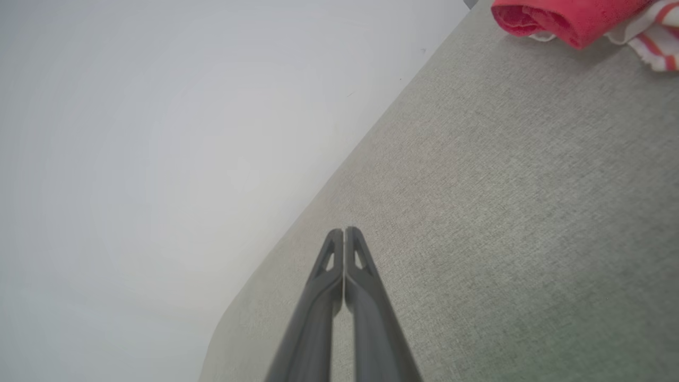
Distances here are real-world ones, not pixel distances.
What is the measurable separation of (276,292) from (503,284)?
1.043 ft

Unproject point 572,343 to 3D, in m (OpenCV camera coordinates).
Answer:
(0.101, 0.067, 0.109)

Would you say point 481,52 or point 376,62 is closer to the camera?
point 481,52

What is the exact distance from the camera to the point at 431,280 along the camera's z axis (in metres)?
0.176

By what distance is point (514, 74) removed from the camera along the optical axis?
7.80 inches

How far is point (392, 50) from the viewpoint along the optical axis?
48.6 centimetres

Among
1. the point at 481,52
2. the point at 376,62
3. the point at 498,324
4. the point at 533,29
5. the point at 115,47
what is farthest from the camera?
the point at 376,62

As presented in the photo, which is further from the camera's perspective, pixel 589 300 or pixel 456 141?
pixel 456 141

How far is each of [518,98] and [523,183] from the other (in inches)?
2.79

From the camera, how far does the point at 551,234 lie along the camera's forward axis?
0.132 m

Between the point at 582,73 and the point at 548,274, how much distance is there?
0.125 metres

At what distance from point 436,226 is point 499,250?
0.048 meters

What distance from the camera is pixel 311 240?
0.357m

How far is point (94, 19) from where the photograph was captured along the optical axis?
0.341 meters

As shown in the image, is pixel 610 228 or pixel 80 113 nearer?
pixel 610 228

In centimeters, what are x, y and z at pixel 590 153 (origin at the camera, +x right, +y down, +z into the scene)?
(13.1, -1.9, 13.2)

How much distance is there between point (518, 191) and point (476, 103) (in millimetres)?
97

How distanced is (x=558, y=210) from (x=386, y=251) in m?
0.121

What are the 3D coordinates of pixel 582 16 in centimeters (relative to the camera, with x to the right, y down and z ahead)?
(12.7, -9.0, 12.9)

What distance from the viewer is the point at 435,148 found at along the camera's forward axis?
0.761 ft

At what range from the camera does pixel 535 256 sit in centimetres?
13.4

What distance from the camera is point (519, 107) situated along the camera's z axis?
0.591ft

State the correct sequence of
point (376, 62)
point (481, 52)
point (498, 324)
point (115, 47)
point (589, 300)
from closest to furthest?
point (589, 300) < point (498, 324) < point (481, 52) < point (115, 47) < point (376, 62)
